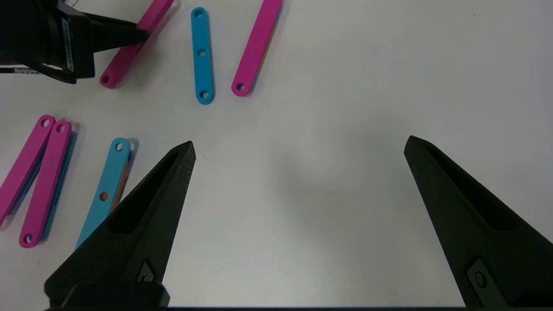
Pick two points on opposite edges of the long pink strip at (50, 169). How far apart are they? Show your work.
True size ≈ 12.8 cm
Endpoints: (27, 247), (65, 121)
Size in the image = √((65 − 27)² + (247 − 121)²) = 132 px
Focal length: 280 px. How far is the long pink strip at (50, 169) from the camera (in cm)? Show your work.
Distance = focal length × true size / size in the image = 280 × 12.8 / 132 = 27.2 cm
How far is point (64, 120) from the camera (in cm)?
29.3
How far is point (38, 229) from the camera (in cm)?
26.9
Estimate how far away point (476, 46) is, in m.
0.275
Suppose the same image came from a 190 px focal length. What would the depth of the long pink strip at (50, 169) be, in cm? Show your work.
Distance = focal length × true size / size in the image = 190 × 12.8 / 132 = 18.4 cm
